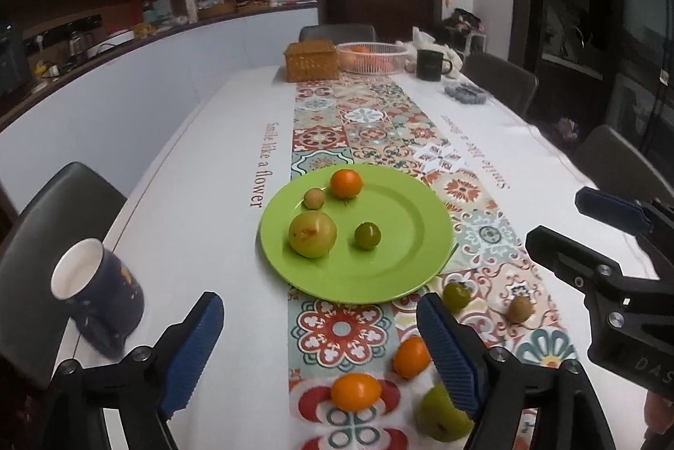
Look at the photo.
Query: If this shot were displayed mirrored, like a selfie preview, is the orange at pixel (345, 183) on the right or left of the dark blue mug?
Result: Left
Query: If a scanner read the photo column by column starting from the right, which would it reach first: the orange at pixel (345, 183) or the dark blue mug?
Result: The orange
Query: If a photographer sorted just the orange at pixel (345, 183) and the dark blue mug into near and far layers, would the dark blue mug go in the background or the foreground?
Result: The foreground
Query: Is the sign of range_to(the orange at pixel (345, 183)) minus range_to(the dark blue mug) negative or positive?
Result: Positive
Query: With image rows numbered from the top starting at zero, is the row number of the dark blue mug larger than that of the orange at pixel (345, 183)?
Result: Yes
